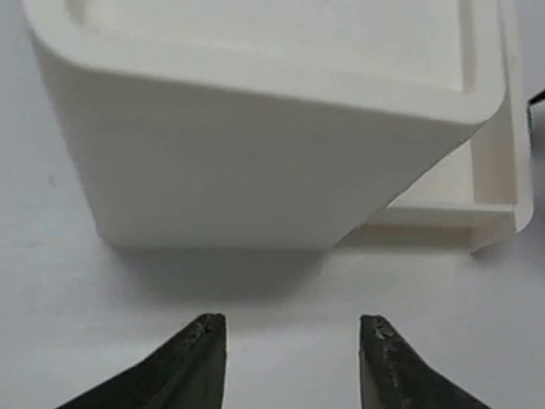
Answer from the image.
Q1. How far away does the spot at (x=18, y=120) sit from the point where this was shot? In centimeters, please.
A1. approximately 49.3cm

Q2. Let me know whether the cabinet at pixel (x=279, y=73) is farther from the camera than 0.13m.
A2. yes

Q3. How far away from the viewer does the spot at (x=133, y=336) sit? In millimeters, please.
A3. approximately 462mm

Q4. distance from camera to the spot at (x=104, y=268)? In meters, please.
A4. approximately 0.472m

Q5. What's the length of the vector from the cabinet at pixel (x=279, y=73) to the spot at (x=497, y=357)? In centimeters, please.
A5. approximately 36.0cm

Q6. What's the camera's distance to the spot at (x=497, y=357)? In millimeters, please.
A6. approximately 503mm

